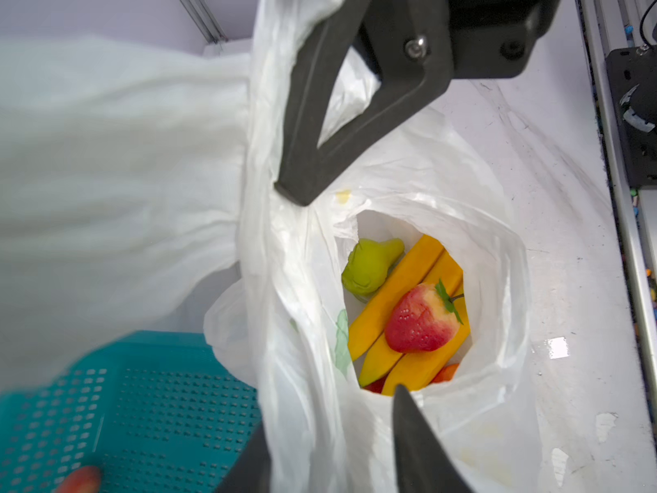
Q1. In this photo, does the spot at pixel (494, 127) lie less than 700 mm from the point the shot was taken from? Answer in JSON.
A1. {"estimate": true}

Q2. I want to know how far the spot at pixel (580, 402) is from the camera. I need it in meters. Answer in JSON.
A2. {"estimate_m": 0.268}

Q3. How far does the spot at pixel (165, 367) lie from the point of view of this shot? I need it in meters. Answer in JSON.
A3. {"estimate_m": 0.411}

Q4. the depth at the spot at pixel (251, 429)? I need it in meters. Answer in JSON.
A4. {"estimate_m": 0.353}

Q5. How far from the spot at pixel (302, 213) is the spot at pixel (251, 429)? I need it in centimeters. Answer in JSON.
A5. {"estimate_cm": 35.7}

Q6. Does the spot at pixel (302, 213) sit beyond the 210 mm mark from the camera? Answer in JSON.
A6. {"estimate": false}

